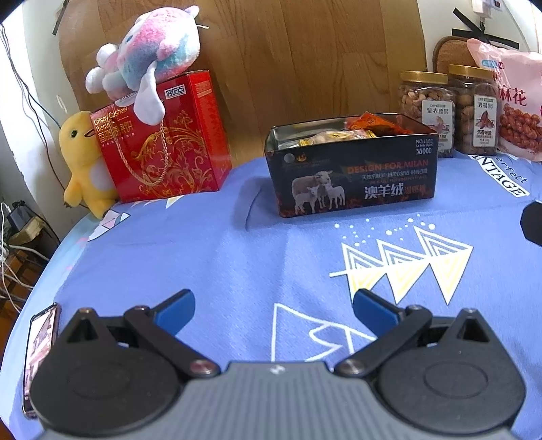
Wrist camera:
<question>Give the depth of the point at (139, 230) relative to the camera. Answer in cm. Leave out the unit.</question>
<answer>33.1</answer>
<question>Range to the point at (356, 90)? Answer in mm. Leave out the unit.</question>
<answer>397</answer>
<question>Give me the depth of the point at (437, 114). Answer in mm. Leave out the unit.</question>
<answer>316</answer>
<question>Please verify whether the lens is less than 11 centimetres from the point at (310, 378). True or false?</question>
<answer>true</answer>
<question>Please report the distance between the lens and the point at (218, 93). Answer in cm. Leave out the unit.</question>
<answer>41.2</answer>
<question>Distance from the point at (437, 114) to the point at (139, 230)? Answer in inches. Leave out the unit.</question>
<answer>19.6</answer>
